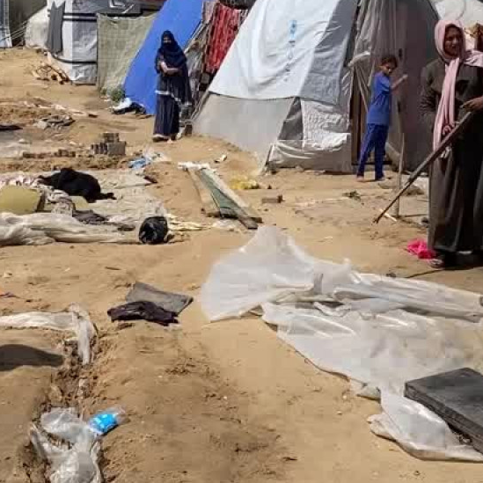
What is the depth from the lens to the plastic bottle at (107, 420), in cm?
348.2
